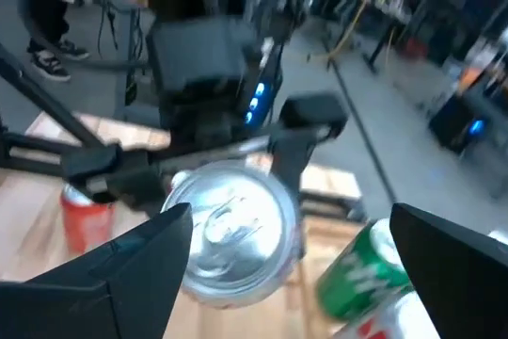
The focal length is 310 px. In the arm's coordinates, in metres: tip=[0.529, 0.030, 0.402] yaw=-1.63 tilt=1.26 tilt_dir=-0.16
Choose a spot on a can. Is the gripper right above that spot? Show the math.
Can: at (87, 217)
Going straight down, the gripper lands at: (274, 264)
Error right in the picture ≈ -0.174 m
Error up in the picture ≈ 0.195 m
Picture right, in the arm's axes = (cos(yaw), sin(yaw)) = (cos(-1.63), sin(-1.63)) = (-0.059, -0.998)
Picture up, in the arm's axes = (-sin(yaw), cos(yaw)) = (0.998, -0.059)
Move = error right × picture right + error up × picture up = -0.174 × (-0.059, -0.998) + 0.195 × (0.998, -0.059) = (0.205, 0.162) m
Goal = tip + move = (0.529, 0.030) + (0.205, 0.162) = (0.734, 0.192) m
Length of the move = √(0.205² + 0.162²) = 0.261 m
Lined up (within 0.02 m)? 0.261 ≥ 0.02, so no
